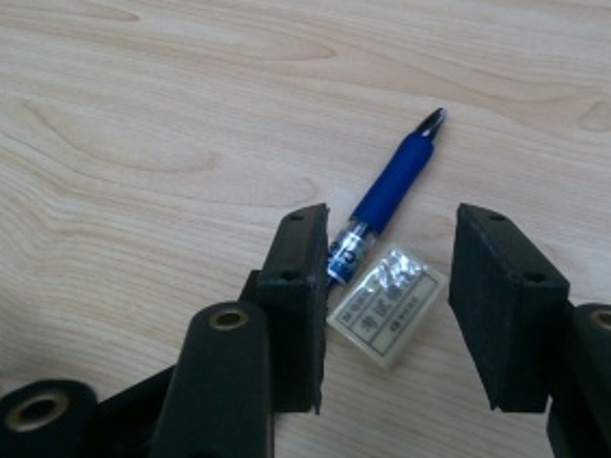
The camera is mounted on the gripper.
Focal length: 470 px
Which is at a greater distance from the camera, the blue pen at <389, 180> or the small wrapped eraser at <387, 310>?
blue pen
